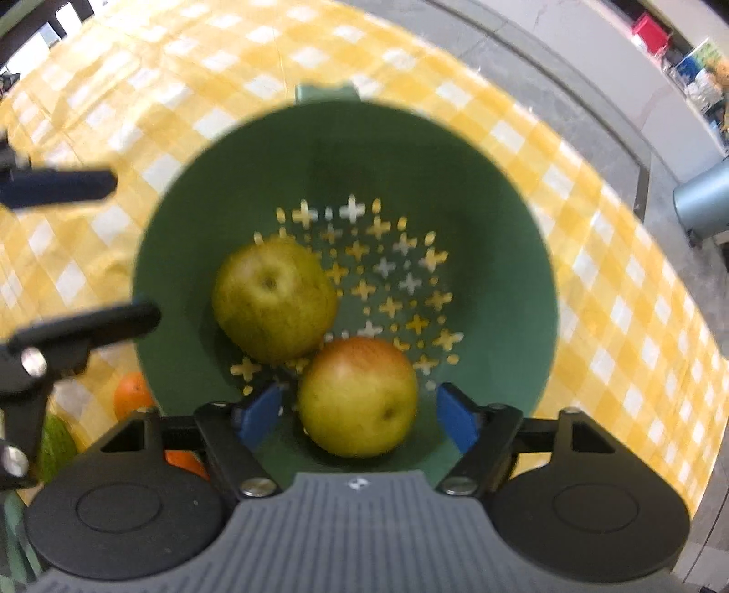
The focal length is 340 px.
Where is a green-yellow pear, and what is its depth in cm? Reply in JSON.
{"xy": [274, 299], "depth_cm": 14.4}
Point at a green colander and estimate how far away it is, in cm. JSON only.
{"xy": [501, 237], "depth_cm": 17.2}
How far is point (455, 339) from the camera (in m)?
0.21
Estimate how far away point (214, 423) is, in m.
0.08
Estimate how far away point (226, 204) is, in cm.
16.8
